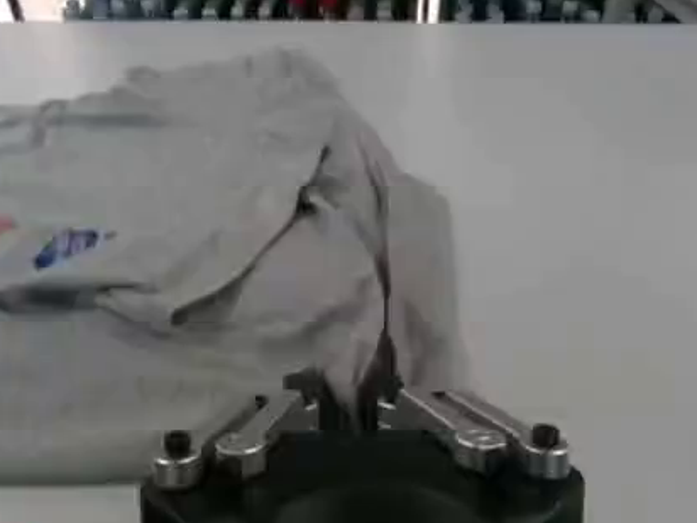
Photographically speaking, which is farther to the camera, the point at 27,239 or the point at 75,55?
the point at 75,55

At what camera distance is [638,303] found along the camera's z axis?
306 mm

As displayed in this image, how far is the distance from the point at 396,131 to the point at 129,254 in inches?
9.35

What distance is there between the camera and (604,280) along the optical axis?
1.050 feet

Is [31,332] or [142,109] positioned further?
[142,109]

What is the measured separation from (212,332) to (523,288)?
17.0 cm

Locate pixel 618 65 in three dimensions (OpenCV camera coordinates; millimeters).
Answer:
(269, -195, 565)

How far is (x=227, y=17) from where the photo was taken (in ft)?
4.649

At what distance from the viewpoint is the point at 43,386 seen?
25.1 cm

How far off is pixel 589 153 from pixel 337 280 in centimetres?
24.9

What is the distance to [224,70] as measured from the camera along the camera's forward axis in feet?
1.705

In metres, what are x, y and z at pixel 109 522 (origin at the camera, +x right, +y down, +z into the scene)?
(-0.091, 0.099, 0.209)

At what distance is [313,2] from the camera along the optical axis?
1.391 m

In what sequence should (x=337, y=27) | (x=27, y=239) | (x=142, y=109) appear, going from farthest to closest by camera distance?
(x=337, y=27) > (x=142, y=109) > (x=27, y=239)

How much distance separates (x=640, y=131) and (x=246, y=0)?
1.253m

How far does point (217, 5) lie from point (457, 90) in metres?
1.143

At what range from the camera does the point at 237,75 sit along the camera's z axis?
51.3 cm

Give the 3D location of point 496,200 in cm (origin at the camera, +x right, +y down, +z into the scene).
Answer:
(9.9, -4.1, 38.0)

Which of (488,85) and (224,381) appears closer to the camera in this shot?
(224,381)

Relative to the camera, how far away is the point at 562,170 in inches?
16.21

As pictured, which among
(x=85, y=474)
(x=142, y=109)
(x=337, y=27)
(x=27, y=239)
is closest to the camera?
(x=85, y=474)

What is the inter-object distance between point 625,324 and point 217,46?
0.503 m

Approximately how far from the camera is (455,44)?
2.004 ft
